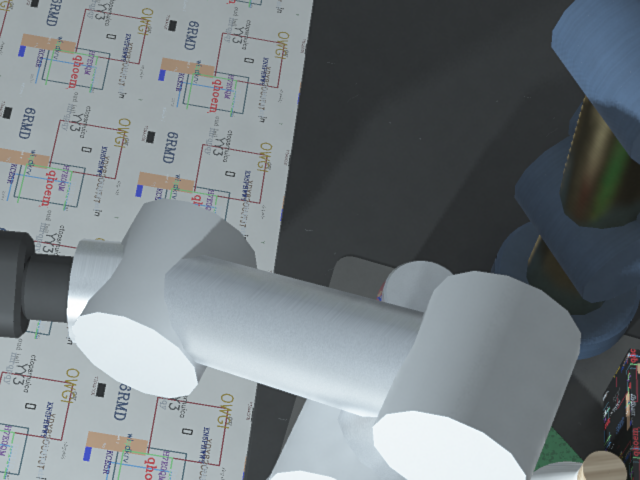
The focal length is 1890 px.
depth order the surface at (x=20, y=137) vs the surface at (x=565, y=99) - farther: The surface at (x=20, y=137)
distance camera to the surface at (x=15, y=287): 4.8 feet
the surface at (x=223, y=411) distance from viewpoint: 7.9 feet
